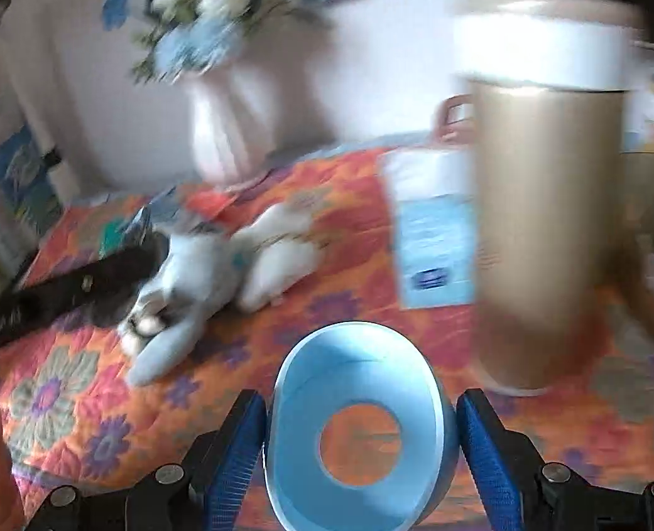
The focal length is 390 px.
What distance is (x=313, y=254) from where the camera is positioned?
28.8cm

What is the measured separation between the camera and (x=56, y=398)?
0.897 feet

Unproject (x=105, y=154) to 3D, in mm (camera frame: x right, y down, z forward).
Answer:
(-406, -209, 607)

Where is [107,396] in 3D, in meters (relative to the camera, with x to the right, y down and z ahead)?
(-0.181, 0.101, 0.264)

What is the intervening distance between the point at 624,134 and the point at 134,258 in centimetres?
21.6

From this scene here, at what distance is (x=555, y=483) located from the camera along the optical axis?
0.060m

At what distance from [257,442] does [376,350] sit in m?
0.048

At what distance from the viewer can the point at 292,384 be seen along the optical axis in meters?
0.121

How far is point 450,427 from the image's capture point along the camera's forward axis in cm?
9.6

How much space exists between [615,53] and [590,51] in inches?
0.42

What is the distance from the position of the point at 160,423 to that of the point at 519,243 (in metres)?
0.245

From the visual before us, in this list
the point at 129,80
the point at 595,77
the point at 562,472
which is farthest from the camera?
the point at 129,80

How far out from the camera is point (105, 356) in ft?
0.991

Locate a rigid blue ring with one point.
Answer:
(358, 439)

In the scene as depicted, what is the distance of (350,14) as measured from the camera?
0.434 metres

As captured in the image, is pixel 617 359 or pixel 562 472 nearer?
pixel 562 472

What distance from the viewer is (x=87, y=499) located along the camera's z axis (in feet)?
0.209
